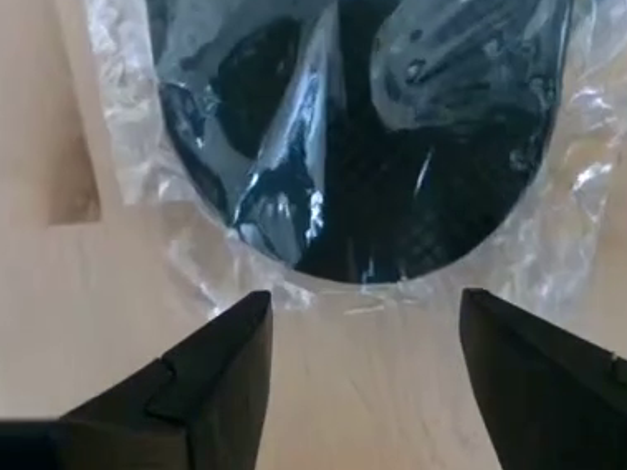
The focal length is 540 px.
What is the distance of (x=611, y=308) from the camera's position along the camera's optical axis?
0.395 ft

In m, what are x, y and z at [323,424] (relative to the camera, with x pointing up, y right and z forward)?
(-0.050, 0.003, 0.143)

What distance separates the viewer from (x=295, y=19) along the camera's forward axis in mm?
105

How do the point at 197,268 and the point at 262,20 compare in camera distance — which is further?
the point at 197,268

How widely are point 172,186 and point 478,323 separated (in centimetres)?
7.6

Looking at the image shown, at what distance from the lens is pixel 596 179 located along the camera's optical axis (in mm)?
112

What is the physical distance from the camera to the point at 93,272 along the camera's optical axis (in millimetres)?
140

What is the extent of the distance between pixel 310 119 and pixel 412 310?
0.051 meters

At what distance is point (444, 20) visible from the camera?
3.97 inches

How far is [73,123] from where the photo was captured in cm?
12.8

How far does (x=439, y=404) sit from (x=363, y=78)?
0.082 metres

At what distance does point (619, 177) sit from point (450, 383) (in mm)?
61

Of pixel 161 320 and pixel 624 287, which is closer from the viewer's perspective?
pixel 624 287

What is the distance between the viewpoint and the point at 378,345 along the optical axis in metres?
0.133

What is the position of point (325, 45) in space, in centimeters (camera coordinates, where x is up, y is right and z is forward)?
(3.8, 0.2, 10.6)

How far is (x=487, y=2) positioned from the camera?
9.9 cm

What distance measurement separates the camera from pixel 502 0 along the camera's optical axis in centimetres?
9.8

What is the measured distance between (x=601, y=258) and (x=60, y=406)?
0.490ft

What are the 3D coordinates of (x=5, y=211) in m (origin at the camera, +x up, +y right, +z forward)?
(0.006, -0.080, 0.139)

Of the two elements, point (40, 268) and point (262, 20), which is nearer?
point (262, 20)

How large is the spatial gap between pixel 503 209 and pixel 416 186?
1.9 cm
